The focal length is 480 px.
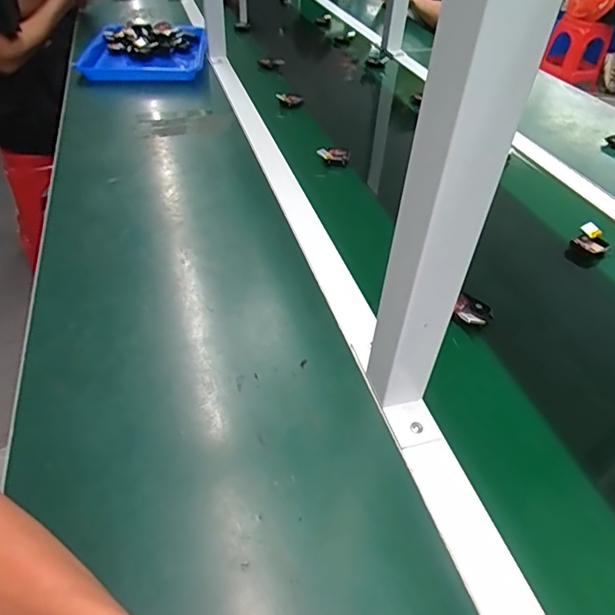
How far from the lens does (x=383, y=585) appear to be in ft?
1.033

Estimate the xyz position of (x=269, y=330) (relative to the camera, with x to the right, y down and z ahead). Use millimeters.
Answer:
(-38, 23, 474)

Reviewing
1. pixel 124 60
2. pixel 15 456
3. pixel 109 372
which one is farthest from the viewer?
pixel 124 60

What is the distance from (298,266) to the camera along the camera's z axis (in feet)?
1.788

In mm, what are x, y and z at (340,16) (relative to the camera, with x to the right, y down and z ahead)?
(116, -1024, 1679)

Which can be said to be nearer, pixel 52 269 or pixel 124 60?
pixel 52 269

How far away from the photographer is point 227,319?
0.490 metres

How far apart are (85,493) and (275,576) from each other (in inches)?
6.08

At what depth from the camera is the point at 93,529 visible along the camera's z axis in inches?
13.29

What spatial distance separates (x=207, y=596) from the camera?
31.0 centimetres

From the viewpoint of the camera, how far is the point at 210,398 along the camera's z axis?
1.372ft

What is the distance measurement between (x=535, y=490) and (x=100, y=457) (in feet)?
1.120

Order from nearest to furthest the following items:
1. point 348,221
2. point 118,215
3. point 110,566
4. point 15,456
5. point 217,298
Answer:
1. point 110,566
2. point 15,456
3. point 217,298
4. point 118,215
5. point 348,221

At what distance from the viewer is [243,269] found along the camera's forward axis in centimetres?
54.2

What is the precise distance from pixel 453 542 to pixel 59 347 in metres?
0.379

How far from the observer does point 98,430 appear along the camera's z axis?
39.1 centimetres

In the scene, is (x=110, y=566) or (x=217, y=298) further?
(x=217, y=298)

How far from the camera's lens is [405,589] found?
0.314m

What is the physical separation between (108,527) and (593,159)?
0.882 metres

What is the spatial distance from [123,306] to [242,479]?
9.05 inches

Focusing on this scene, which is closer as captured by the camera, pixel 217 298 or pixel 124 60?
pixel 217 298

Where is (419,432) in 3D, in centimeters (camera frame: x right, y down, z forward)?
(9.3, 10.4, 39.8)

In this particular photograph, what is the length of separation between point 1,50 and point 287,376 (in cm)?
117.3
